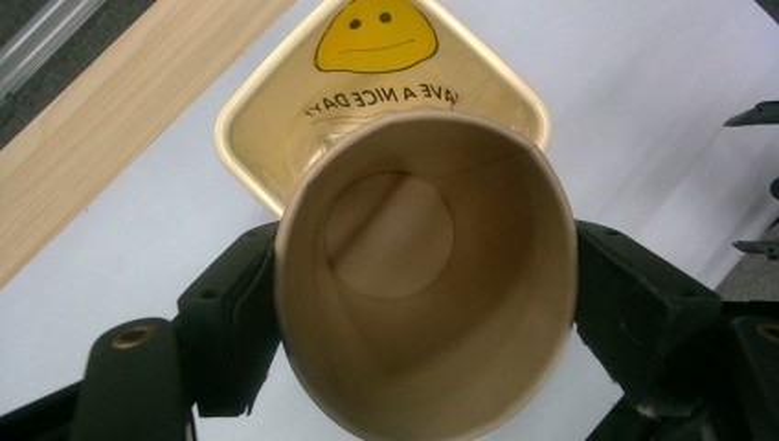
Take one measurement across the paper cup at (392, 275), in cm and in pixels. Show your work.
Real span ≈ 6.1 cm
Endpoints: (278, 275), (575, 275)
Apparent span = 575 - 278 = 297 px
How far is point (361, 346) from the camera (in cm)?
10.4
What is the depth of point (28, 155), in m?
0.38
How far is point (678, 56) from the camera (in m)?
0.41
